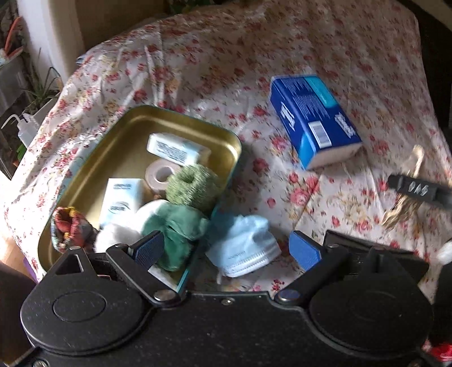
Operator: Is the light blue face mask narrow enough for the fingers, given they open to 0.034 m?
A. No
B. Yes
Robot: A
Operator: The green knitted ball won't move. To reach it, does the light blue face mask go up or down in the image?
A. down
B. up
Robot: B
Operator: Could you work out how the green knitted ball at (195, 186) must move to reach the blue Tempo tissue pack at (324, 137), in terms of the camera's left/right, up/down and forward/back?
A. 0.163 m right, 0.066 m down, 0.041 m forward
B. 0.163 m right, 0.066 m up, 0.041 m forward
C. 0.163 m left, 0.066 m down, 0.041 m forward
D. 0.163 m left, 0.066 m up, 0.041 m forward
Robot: B
